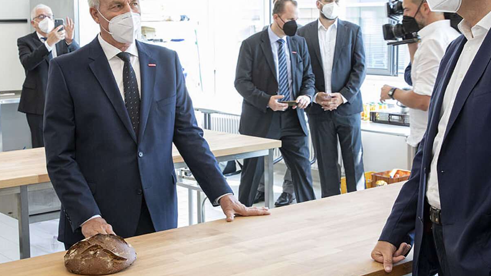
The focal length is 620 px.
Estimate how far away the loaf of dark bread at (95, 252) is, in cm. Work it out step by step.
Edge pixels: (64, 256), (136, 256)
Physical size ≈ 21.5 cm
Apparent size = 136 - 64 = 72 px
Depth = focal length · physical size / apparent size = 620 · 21.5 / 72 = 185.1 cm
